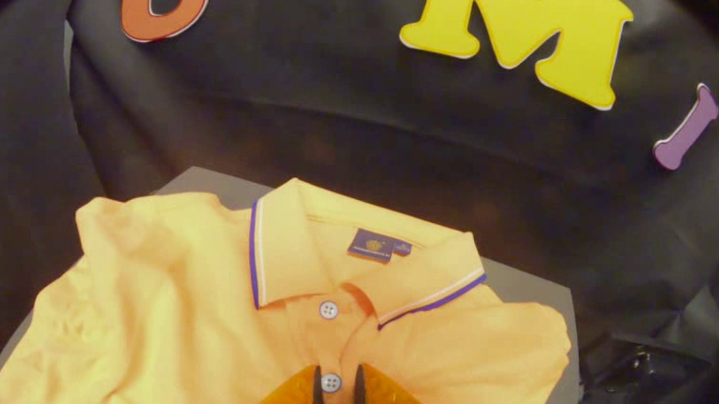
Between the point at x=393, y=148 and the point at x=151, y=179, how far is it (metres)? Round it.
0.61
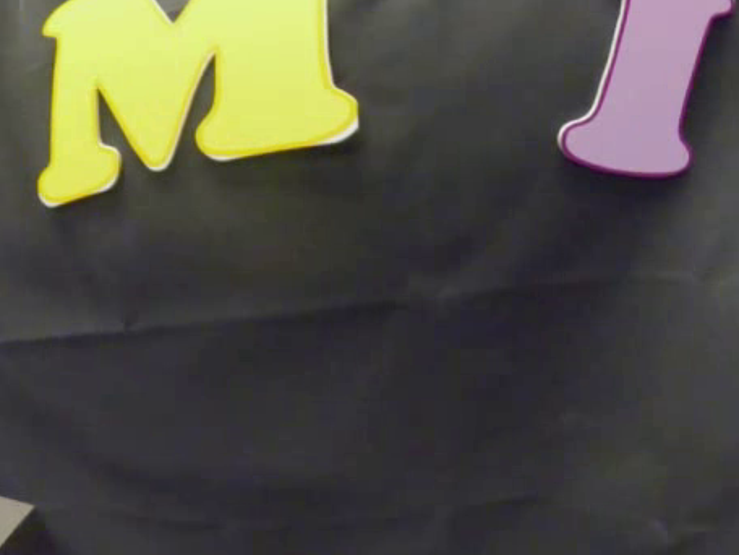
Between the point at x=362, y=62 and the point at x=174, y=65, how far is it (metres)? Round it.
0.19
